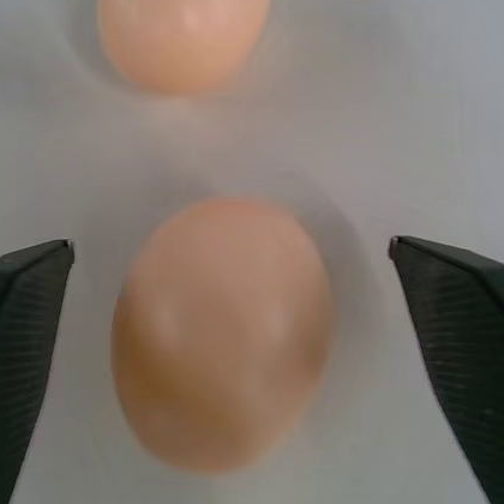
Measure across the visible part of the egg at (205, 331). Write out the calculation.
True span ≈ 4.0 cm
Endpoints: (115, 309), (325, 361)
Apparent span = √((325 − 115)² + (361 − 309)²) = 216 px
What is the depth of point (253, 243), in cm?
8.5
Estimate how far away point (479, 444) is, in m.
0.07
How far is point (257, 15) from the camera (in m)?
0.11
